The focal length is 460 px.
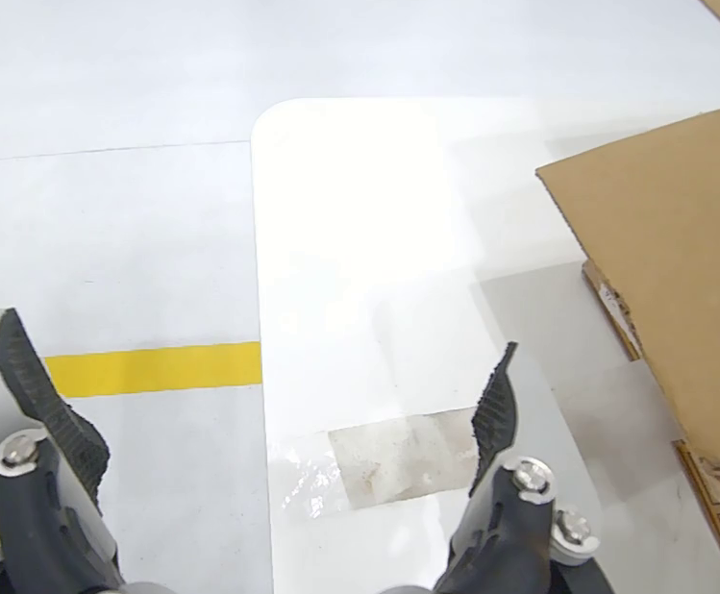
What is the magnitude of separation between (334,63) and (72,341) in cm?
112.9

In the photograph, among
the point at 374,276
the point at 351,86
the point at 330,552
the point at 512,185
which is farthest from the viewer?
the point at 351,86

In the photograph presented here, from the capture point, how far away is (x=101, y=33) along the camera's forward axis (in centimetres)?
138.6

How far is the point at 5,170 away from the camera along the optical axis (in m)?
1.08

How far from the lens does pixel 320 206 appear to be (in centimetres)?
35.8

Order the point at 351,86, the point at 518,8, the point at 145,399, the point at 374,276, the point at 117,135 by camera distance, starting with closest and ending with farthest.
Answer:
the point at 374,276 → the point at 145,399 → the point at 117,135 → the point at 351,86 → the point at 518,8

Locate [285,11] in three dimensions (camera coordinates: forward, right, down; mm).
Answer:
(1567, -246, -964)

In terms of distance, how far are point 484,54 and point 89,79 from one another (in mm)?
1241

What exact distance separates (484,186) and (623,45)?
5.775 feet

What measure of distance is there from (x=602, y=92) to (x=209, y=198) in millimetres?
1285

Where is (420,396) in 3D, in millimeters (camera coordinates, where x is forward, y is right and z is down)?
(300, 38, 63)

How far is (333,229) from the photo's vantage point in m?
0.35

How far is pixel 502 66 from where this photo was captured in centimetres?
158.7

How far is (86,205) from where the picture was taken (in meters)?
1.07

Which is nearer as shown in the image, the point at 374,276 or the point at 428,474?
the point at 428,474

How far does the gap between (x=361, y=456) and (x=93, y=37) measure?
5.492 feet

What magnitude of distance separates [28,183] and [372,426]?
122.8cm

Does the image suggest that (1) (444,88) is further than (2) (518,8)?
No

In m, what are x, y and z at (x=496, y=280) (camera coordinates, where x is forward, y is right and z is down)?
(0.357, 0.097, -0.012)

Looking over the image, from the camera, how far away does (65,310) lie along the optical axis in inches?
36.58

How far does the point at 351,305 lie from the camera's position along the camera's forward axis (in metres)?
0.32

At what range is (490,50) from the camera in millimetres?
1622

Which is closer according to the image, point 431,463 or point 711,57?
point 431,463
